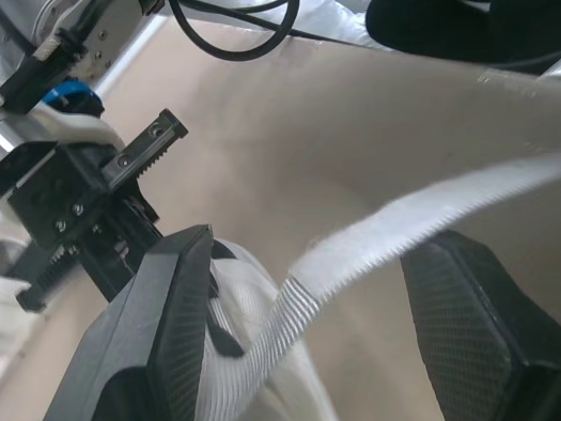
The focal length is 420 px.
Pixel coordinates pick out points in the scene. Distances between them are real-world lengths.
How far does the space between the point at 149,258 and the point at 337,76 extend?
242 mm

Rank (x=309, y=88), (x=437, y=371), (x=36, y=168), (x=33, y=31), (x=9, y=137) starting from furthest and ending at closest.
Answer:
(x=309, y=88)
(x=33, y=31)
(x=36, y=168)
(x=9, y=137)
(x=437, y=371)

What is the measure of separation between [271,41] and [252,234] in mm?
140

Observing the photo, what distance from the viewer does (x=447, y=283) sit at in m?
0.074

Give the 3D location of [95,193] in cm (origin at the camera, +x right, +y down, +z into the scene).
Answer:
(-7.7, -0.7, 17.3)

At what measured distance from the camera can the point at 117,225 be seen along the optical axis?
18.7 cm

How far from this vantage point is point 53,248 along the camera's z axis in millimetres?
177

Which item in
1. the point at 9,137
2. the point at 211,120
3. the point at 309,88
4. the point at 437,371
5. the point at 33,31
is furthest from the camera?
the point at 211,120

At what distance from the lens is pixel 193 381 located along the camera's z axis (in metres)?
0.076

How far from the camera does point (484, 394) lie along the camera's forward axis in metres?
0.064

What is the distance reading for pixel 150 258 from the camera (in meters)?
0.077

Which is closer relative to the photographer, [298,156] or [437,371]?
[437,371]

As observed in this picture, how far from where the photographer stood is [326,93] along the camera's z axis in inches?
11.29

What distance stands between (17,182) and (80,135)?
3.5cm

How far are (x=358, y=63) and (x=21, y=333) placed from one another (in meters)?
0.339

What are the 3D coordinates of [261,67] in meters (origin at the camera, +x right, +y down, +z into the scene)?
(-0.017, -0.124, 0.366)

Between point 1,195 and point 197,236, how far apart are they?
11.3cm

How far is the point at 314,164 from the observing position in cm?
25.0

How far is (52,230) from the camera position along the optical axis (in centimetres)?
17.4

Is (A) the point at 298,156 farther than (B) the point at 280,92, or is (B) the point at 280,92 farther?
(B) the point at 280,92

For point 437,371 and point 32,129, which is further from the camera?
point 32,129

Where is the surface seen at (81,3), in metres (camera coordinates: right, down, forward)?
(-0.070, -0.072, 0.145)

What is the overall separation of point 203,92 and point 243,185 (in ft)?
0.545
